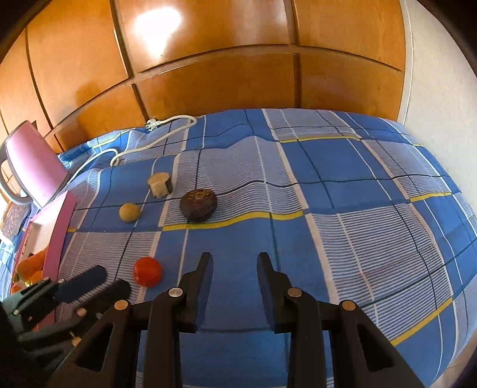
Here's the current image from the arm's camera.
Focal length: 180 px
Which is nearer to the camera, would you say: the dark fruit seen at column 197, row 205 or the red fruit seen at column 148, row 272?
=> The red fruit is closer.
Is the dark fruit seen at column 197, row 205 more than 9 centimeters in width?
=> no
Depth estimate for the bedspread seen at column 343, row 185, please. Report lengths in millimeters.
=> Roughly 207 millimeters from the viewpoint.
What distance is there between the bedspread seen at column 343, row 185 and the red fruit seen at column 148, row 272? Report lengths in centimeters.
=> Estimated: 24.4 centimeters.
